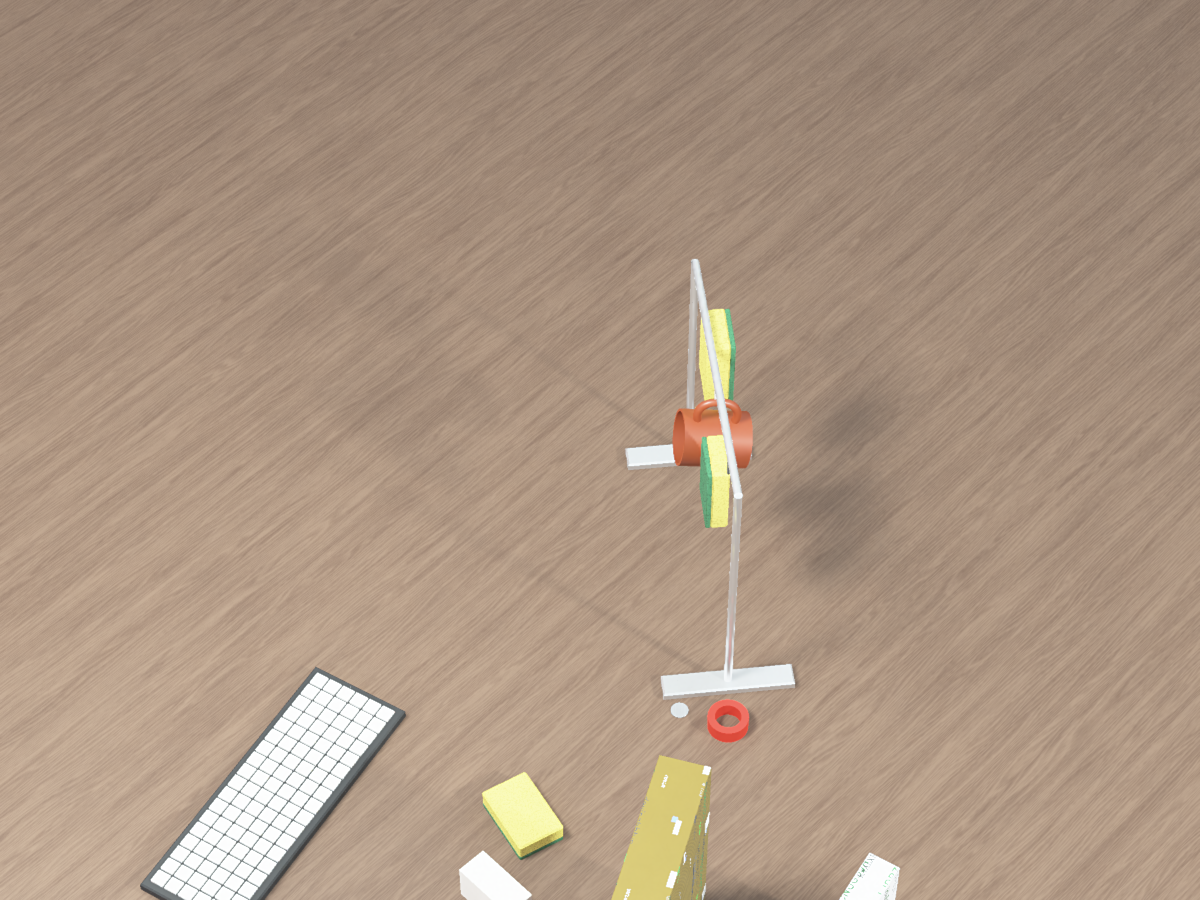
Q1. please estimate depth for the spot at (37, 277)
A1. 4.03 metres.

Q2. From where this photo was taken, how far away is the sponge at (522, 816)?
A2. 3.44 metres.

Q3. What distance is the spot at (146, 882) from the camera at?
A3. 3.40 metres.

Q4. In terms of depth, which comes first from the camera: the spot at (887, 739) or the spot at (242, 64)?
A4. The spot at (887, 739).

